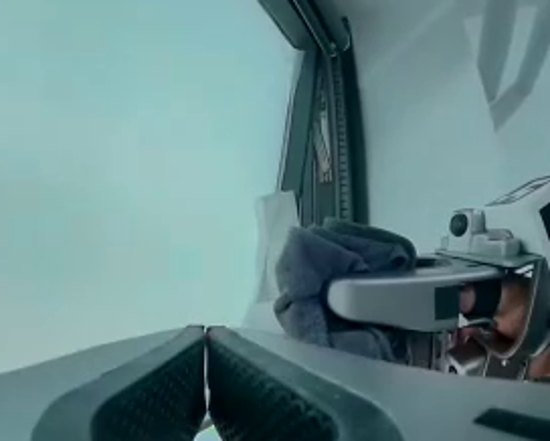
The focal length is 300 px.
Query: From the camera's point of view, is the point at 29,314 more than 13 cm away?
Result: Yes
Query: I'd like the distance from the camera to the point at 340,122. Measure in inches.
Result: Approx. 24.6 in
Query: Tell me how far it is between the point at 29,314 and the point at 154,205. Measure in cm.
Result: Approx. 19.4 cm
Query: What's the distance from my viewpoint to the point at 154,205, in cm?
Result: Approx. 36.4 cm
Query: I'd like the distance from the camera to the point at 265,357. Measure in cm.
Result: Approx. 9.0 cm
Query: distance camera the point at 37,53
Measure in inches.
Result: Approx. 7.7 in
